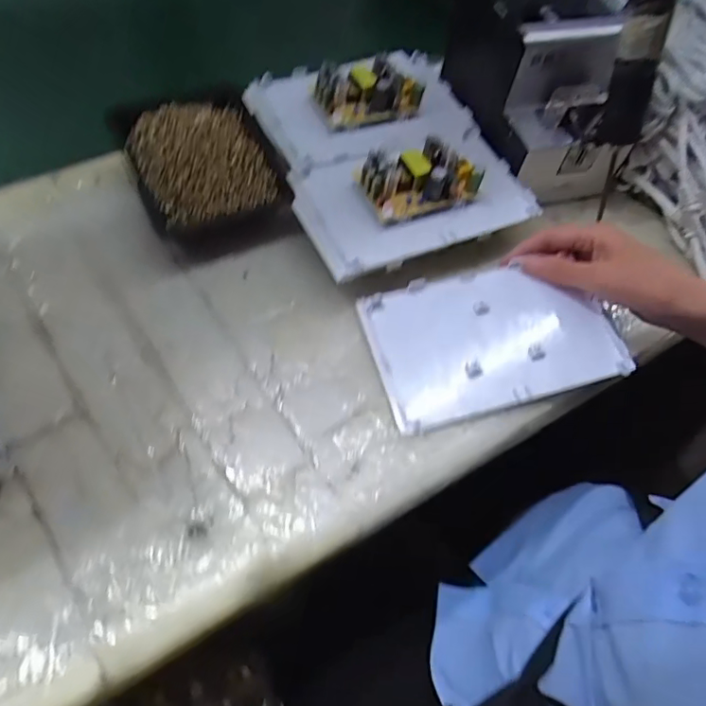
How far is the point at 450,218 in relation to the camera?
0.48 meters

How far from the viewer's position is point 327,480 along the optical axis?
1.299 feet

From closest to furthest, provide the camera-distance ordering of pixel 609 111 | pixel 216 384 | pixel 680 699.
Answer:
pixel 680 699 < pixel 216 384 < pixel 609 111

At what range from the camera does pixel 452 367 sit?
0.44 meters

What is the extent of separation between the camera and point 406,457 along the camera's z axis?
0.41 meters

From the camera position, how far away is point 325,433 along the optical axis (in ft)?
1.35

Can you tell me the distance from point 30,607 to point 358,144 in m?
0.43

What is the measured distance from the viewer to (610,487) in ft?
1.80

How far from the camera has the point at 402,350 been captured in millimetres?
450

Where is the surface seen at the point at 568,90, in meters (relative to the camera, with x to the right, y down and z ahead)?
(0.194, -0.236, 0.503)

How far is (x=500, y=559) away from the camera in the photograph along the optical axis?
1.768 ft

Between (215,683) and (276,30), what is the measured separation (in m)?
0.98

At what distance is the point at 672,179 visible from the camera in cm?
54.6

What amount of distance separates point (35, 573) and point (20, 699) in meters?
0.07

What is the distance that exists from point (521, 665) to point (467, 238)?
0.34 meters

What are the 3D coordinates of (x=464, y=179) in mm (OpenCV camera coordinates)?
(96, -150, 483)

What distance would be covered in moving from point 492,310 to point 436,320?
1.90 inches

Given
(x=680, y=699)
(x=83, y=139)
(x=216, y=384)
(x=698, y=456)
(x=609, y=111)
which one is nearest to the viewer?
(x=680, y=699)

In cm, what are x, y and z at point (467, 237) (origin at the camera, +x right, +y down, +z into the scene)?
(9.7, -9.8, 47.5)

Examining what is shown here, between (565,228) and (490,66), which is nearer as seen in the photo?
(565,228)

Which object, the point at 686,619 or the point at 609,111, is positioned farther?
the point at 609,111

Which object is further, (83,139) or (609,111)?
(83,139)

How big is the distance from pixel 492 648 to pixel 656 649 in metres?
0.23
